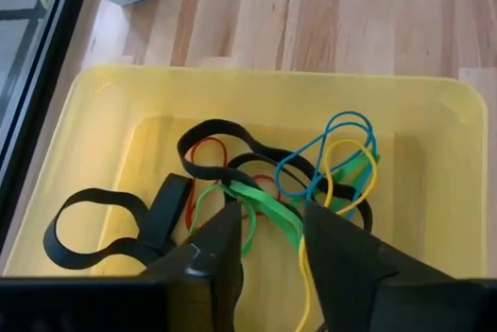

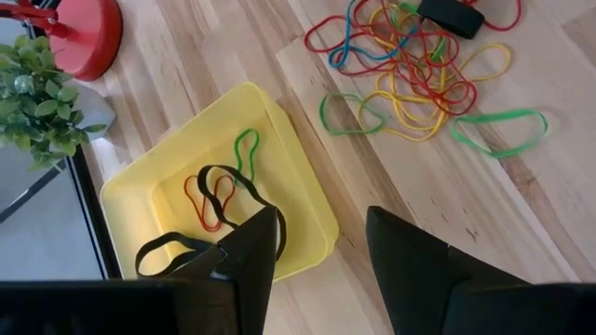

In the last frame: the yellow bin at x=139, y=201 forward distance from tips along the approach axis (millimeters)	280
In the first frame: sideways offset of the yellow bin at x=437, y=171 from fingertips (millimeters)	116 to the right
